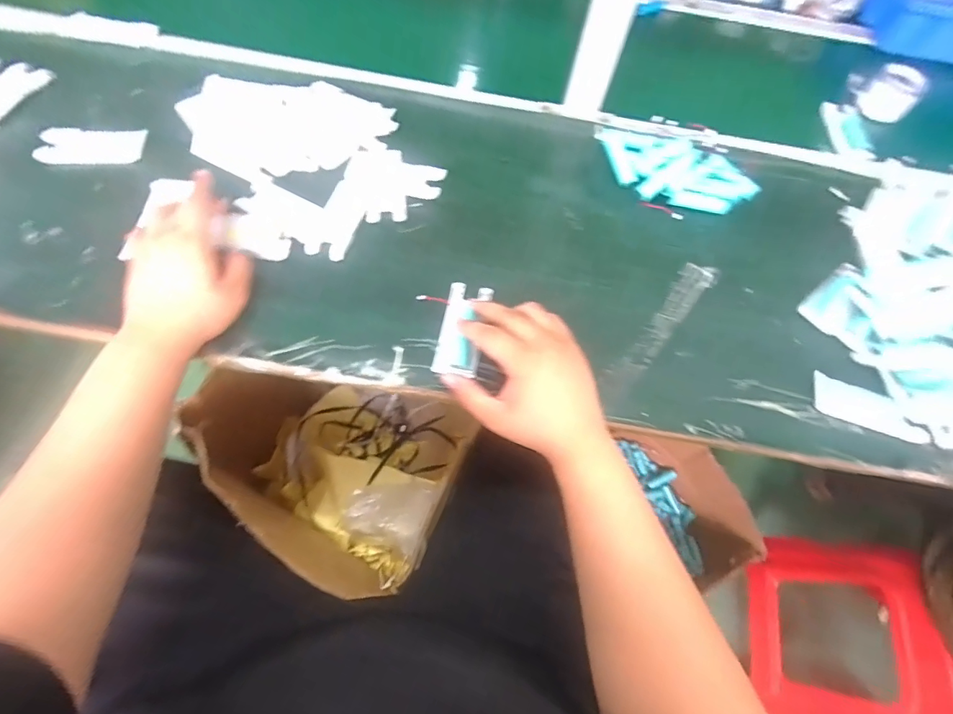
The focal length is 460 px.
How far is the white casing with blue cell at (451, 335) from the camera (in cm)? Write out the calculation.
Endpoints: (463, 283), (441, 375)
Actual size ≈ 9.3 cm
Apparent size = √((463 − 441)² + (375 − 283)²) = 95 px
Depth = focal length × actual size / apparent size = 460 × 9.3 / 95 = 45.0 cm
